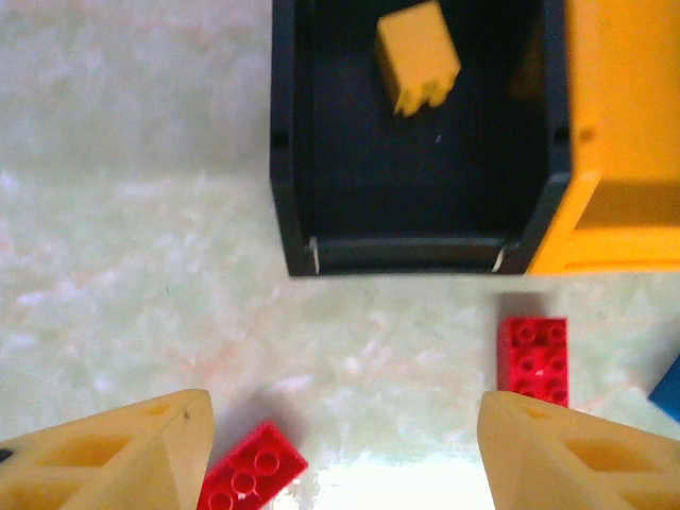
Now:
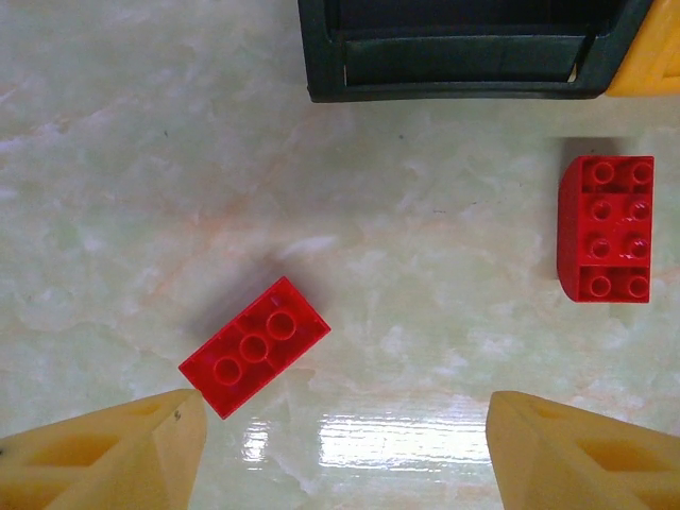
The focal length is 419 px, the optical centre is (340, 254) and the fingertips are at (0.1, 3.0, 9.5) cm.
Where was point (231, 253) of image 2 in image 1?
[224, 391]
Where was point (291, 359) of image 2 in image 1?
[275, 492]
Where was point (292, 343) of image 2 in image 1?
[276, 478]
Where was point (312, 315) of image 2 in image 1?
[293, 453]
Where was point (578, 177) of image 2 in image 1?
[508, 335]
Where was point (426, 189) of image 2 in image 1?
[387, 336]
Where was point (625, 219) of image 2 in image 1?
[546, 368]
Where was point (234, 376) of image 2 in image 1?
[226, 506]
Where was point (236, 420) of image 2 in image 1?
out of view
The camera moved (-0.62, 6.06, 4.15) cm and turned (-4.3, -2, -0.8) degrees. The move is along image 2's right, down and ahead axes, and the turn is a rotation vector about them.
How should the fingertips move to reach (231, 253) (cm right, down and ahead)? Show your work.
Same point in image 1: (224, 391)
Lens distortion: small
With the camera's turn undone = (224, 391) rotated by (4.3, 2, 0.8) degrees = (240, 354)
Disparity in y = 354 - 253 = 101 px
Pixels from centre = 354 - 254 = 100 px
Depth = (focal length * move down - pixels from centre * move ahead) / disparity = (419 * 6.06 - 100 * 4.15) / 101 = (2539.14 - 415) / 101 = 2124.14 / 101 = 21.0 cm
Right of the camera = (x - centre x) * depth / focal length = (231 - 340) * 21.0 / 419 = -5.5 cm
Down from the camera = (y - centre y) * depth / focal length = (253 - 254) * 21.0 / 419 = -0.1 cm
From the fingertips = (right, down, depth) - fingertips = (-5.5, -0.1, 21.0) - (0.1, 3.0, 9.5) = (-5.6, -3.1, 11.5) cm
Would the fingertips close on that exact spot? no
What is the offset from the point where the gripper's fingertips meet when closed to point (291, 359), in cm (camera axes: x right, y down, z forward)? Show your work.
Same point in image 1: (275, 492)
Lens distortion: small
With the camera's turn undone = (275, 492) rotated by (4.3, 2, 0.8) degrees = (289, 450)
Disparity in y = 450 - 359 = 91 px
Pixels from centre = 450 - 254 = 196 px
Depth = (focal length * move down - pixels from centre * move ahead) / disparity = (419 * 6.06 - 196 * 4.15) / 91 = (2539.14 - 813.4) / 91 = 1725.74 / 91 = 19.0 cm
Right of the camera = (x - centre x) * depth / focal length = (291 - 340) * 19.0 / 419 = -2.2 cm
Down from the camera = (y - centre y) * depth / focal length = (359 - 254) * 19.0 / 419 = 4.8 cm
From the fingertips = (right, down, depth) - fingertips = (-2.2, 4.8, 19.0) - (0.1, 3.0, 9.5) = (-2.3, 1.8, 9.5) cm
Would the fingertips close on that exact spot? no
